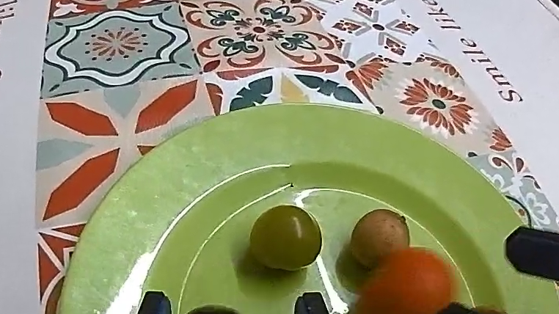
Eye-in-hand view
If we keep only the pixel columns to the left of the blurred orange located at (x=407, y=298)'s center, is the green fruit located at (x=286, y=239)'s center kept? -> yes
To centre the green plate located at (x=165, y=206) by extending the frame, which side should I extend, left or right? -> left
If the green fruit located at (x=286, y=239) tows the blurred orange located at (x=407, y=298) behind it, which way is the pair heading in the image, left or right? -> left
